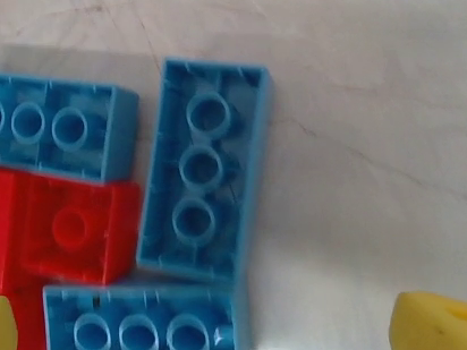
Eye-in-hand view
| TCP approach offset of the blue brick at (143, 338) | 0.031 m |
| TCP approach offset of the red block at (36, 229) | 0.052 m |
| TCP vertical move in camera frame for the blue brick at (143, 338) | down |
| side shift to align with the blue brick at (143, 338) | left by 0.018 m |
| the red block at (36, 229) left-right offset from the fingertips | left by 0.054 m |
